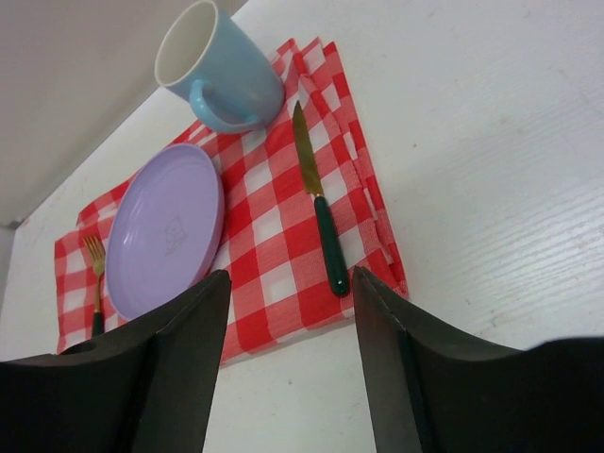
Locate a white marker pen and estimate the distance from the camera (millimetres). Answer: Not in view
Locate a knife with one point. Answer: <321, 212>
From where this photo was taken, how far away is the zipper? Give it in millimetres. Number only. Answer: Zipper not visible
